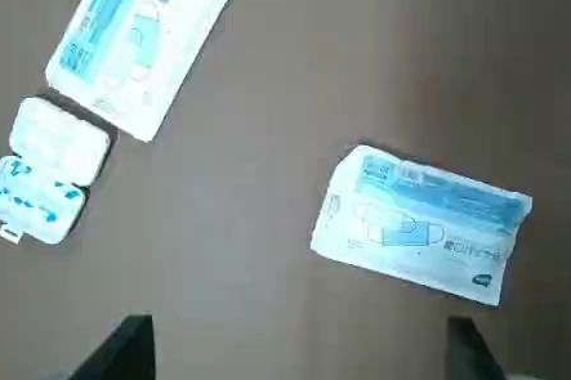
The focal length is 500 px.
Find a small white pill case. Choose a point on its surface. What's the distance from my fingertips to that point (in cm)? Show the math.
Where the fingertips would meet: pixel (303, 325), depth ≈ 15.6 cm
Small white pill case: pixel (31, 191), depth ≈ 60.2 cm
Ahead = object depth − fingertip depth = 60.2 − 15.6 = 44.6 cm
Right of the fingertips ≈ -35.3 cm
Down from the fingertips ≈ -1.6 cm
Total distance = √(ahead² + right² + down²) = √(44.6² + (-35.3)² + (-1.6)²) = 56.9 cm
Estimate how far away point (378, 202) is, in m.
0.602
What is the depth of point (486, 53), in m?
0.593
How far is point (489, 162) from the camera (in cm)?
60.9
